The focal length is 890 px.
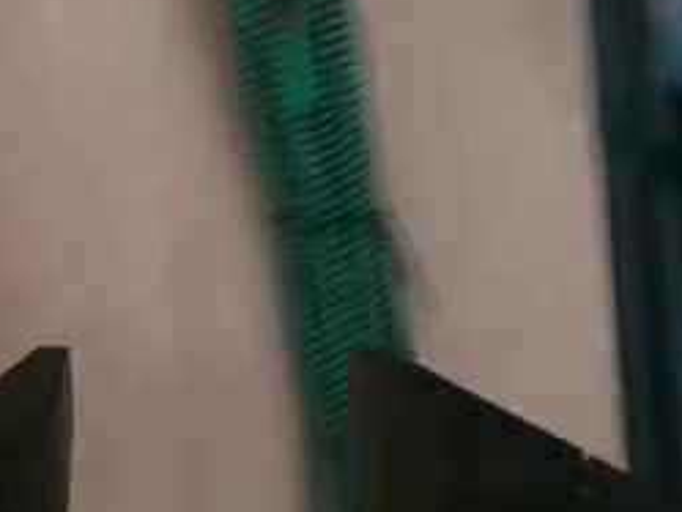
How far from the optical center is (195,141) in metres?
0.182

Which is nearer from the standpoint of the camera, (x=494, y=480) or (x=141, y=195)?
(x=494, y=480)

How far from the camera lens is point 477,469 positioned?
8.0 cm

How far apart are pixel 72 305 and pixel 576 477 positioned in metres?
0.115

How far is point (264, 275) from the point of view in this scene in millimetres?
189

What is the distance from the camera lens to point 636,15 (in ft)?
0.740

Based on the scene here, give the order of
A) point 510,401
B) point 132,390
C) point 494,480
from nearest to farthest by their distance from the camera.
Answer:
point 494,480
point 132,390
point 510,401

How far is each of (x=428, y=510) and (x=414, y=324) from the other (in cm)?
11.7

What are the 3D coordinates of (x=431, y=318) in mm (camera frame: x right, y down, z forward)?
(19, 14, 208)

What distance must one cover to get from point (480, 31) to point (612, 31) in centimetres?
3.3

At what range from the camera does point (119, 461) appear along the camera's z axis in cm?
17.2

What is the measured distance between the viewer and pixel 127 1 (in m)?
0.176

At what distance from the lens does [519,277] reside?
21.9 cm

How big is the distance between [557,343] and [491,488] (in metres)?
0.150

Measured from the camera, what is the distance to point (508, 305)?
21.7 centimetres

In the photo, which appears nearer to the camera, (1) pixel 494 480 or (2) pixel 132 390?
(1) pixel 494 480

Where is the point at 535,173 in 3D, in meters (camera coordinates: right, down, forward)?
(0.043, -0.019, 0.222)

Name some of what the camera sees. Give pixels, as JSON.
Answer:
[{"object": "green cable", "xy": [308, 149]}]
